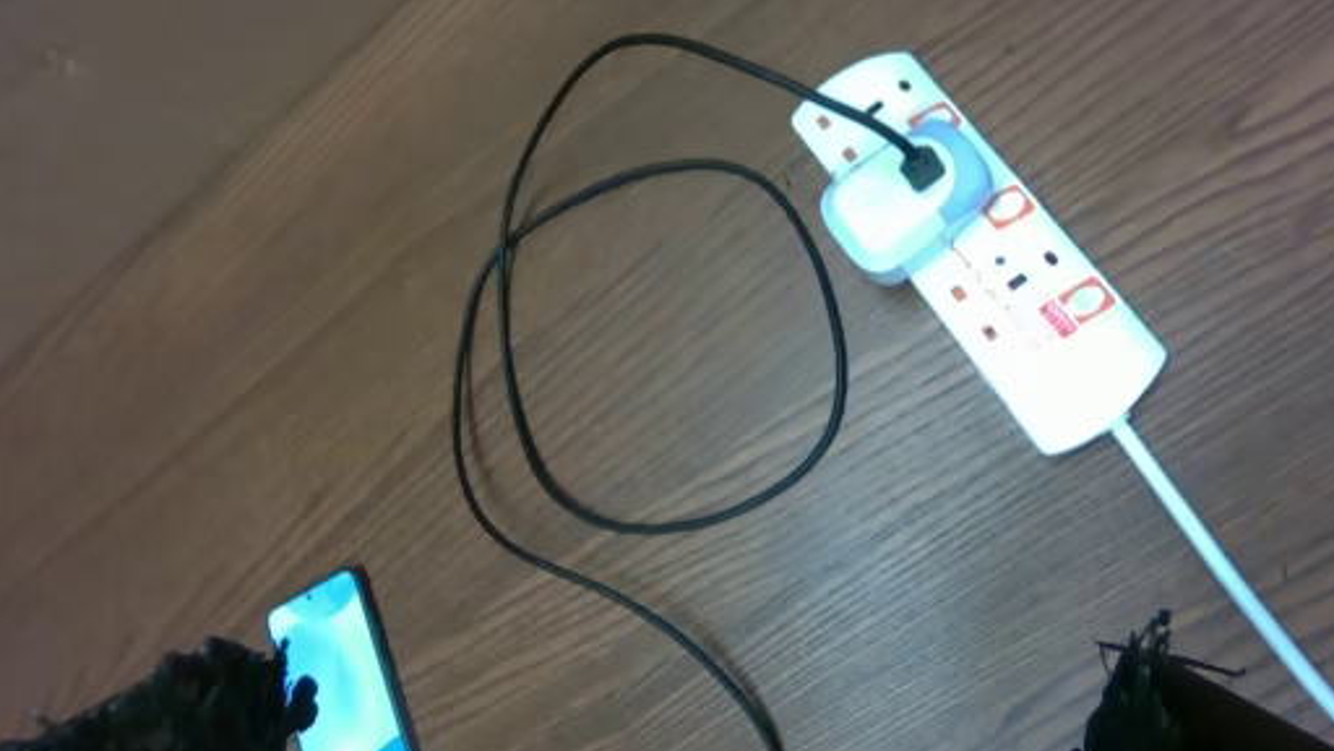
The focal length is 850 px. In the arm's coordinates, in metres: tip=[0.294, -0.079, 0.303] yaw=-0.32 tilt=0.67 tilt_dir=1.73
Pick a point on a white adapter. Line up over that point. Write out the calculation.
White adapter: at (967, 238)
Where the gripper would land: (932, 556)
Gap right in the picture ≈ 0.023 m
Gap up in the picture ≈ 0.140 m
Picture right, in the arm's axes = (cos(yaw), sin(yaw)) = (cos(-0.32), sin(-0.32)) = (0.949, -0.315)
Picture up, in the arm's axes = (-sin(yaw), cos(yaw)) = (0.315, 0.949)
Move = gap right × picture right + gap up × picture up = 0.023 × (0.949, -0.315) + 0.140 × (0.315, 0.949) = (0.066, 0.126) m
New position = tip + move = (0.294, -0.079) + (0.066, 0.126) = (0.360, 0.047) m
Distance to move = √(0.066² + 0.126²) = 0.142 m
Already lined up (within 0.02 m)? 0.142 ≥ 0.02, so no
